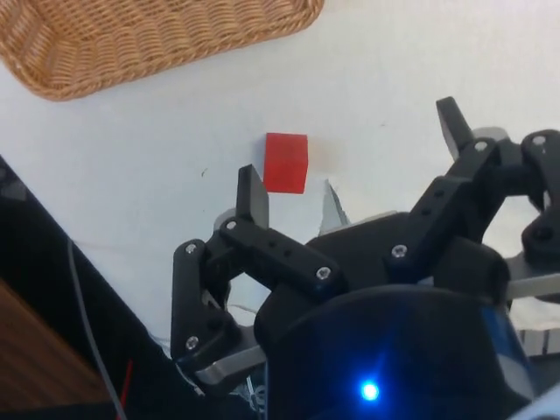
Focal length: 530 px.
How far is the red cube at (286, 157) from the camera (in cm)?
62.1
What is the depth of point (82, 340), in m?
1.055
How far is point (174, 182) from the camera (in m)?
0.679
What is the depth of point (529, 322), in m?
0.899
